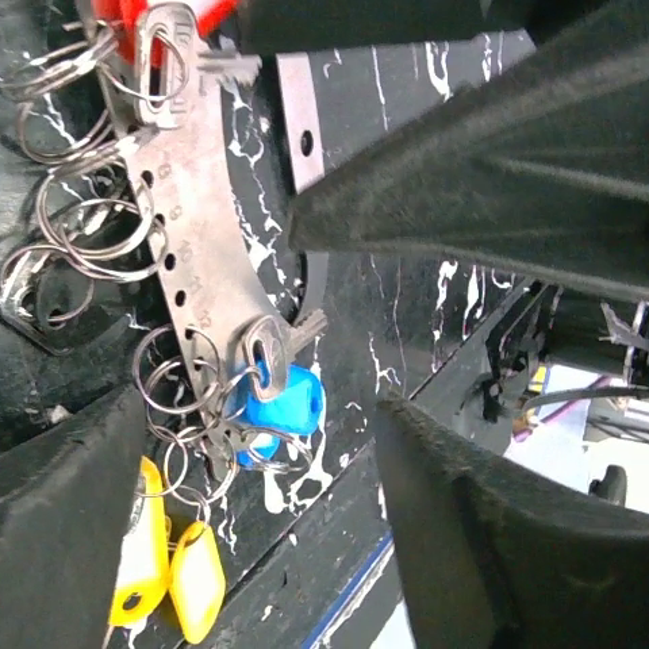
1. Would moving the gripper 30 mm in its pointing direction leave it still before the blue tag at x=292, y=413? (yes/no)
No
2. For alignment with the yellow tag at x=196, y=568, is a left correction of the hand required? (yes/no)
Yes
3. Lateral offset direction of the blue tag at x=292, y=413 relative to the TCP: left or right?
right
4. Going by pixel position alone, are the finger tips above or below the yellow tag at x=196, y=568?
Above
